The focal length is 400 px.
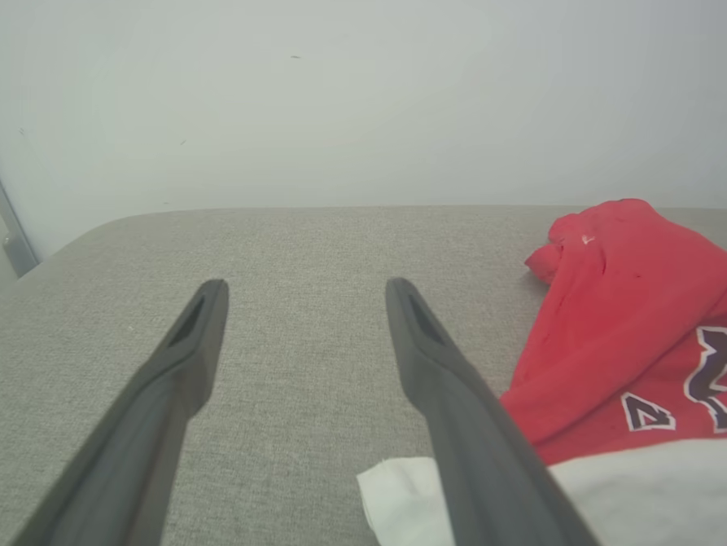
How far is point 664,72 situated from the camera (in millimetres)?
580

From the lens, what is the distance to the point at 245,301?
318mm

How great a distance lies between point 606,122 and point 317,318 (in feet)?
1.89

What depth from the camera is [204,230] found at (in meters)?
0.45

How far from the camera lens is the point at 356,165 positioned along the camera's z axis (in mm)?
665

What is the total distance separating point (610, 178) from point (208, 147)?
0.66 m

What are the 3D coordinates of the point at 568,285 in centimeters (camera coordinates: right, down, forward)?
(13.6, 0.8, 27.8)

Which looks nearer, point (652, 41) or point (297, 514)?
point (297, 514)

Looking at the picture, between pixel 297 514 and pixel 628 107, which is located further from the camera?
pixel 628 107

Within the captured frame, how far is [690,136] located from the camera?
2.056 ft

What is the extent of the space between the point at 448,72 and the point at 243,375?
530 mm

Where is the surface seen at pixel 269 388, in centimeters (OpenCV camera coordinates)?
(-5.8, 7.2, 24.5)

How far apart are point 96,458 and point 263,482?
163 mm

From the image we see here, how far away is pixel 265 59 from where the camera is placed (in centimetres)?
57.9

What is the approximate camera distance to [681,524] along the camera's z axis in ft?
0.47

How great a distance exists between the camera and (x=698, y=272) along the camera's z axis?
0.26 meters

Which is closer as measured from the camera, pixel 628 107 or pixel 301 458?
pixel 301 458

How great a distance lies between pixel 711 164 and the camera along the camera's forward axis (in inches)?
25.53

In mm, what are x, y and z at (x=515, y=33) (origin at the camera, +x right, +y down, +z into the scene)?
(211, -332, 557)

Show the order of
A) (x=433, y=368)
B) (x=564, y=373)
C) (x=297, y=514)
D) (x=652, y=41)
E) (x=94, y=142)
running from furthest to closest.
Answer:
(x=94, y=142) > (x=652, y=41) > (x=564, y=373) > (x=297, y=514) > (x=433, y=368)

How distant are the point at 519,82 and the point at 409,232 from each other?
1.120 feet

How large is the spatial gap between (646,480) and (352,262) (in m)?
0.26

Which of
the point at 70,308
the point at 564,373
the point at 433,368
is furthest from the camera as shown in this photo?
the point at 70,308
